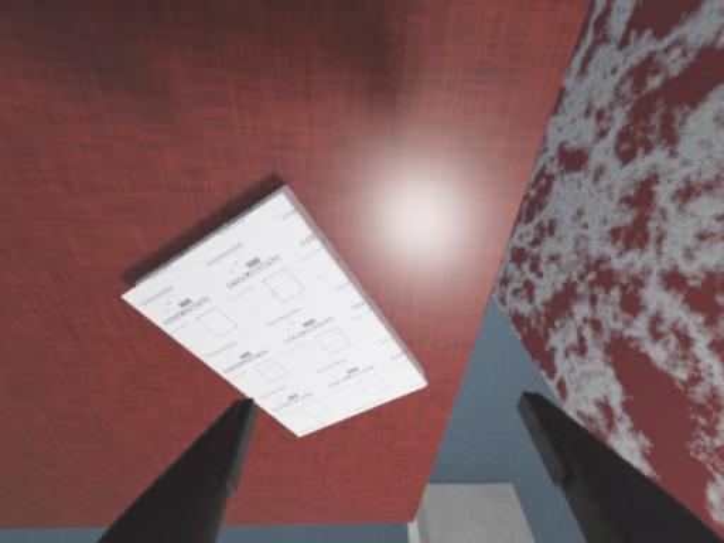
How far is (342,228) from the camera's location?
22.0 cm

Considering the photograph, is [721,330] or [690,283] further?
[690,283]

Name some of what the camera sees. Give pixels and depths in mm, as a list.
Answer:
- book (280, 317): 237 mm

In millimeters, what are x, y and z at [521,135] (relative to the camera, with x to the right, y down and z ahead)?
(95, -82, 192)

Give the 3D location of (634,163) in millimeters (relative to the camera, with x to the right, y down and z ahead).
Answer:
(447, -178, 528)

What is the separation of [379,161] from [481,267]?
11.1 cm

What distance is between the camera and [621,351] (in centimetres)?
54.0

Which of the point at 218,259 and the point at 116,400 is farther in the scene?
the point at 116,400

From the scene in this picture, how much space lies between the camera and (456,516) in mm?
1883

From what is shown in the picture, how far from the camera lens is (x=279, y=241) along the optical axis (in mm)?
204

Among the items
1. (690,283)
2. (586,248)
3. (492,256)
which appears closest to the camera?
(492,256)

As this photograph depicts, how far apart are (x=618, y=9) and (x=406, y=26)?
2.244ft

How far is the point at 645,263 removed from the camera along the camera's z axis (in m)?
0.50

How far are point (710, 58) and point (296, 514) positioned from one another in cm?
82.5

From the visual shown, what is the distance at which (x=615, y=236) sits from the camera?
1.833 feet

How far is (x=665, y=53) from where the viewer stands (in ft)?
1.58

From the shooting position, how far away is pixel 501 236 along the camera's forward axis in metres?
0.23

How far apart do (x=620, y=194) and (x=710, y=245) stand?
0.17 metres
